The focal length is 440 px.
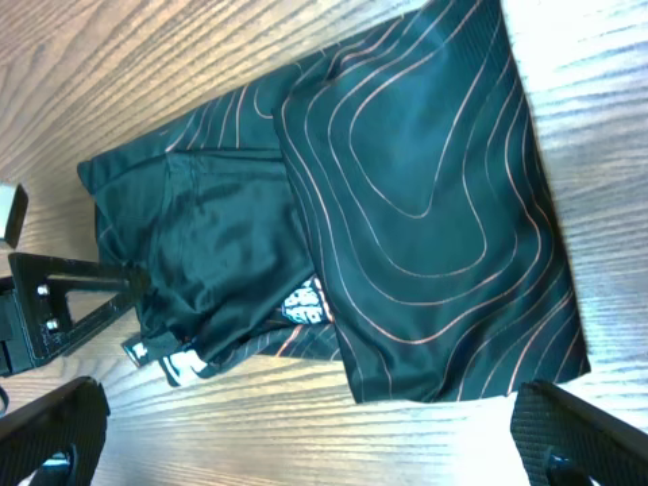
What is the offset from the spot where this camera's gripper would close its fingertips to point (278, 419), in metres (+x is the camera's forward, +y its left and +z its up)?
(0.259, 0.033, -0.108)

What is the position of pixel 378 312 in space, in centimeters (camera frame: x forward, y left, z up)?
(26.2, -3.2, -4.1)

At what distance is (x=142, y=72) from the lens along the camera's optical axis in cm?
30.6

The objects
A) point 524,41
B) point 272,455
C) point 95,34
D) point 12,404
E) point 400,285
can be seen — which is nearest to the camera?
point 524,41

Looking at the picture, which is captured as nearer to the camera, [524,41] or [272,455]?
[524,41]

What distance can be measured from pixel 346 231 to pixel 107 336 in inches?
11.74

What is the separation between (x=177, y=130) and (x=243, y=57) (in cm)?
6.5

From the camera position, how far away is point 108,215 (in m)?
0.33

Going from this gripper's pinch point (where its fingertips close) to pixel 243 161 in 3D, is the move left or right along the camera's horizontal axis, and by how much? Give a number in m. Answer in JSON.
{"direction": "left", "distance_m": 0.047}

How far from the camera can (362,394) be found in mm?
281

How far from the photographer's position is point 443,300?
24.4cm

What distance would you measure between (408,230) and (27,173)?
36.4 cm

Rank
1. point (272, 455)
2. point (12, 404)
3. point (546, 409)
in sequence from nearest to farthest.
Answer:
point (546, 409)
point (272, 455)
point (12, 404)

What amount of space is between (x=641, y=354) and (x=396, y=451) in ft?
0.55

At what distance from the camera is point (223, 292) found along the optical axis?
0.32 m

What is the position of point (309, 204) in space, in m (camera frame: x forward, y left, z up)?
(0.258, 0.009, 0.023)

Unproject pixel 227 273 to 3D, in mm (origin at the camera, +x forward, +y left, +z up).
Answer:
(310, 69, -22)

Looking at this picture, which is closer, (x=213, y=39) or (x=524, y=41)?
(x=524, y=41)

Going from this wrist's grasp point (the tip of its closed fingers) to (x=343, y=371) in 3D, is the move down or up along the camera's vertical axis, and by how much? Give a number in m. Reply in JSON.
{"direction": "down", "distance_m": 0.057}

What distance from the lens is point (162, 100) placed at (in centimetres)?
30.5

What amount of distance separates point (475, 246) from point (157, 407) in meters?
0.35

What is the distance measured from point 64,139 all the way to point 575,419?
40.5cm

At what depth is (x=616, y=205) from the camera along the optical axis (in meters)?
0.21

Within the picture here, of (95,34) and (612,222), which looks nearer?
(612,222)

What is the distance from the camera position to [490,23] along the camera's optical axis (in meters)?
0.21

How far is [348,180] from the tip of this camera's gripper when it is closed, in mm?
164

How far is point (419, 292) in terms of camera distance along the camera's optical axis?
0.25m
